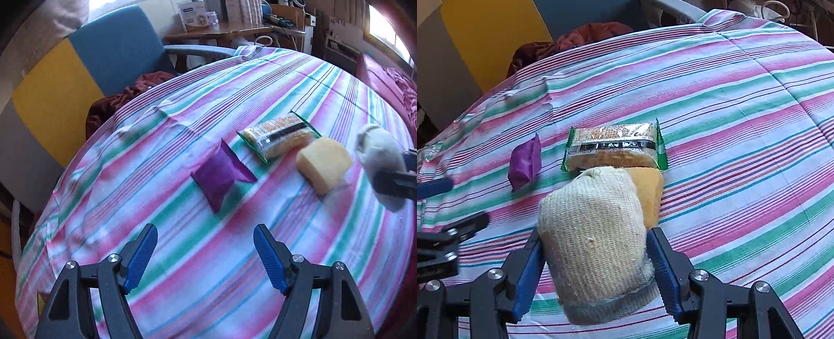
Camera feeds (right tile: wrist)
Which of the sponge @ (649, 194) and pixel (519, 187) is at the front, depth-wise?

The sponge @ (649, 194)

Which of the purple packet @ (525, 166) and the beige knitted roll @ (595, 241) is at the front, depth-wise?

The beige knitted roll

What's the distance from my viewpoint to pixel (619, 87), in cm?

30.5 centimetres

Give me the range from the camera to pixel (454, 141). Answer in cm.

33.9 centimetres

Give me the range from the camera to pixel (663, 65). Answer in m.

0.310 metres

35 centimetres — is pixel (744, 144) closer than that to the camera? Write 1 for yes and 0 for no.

1

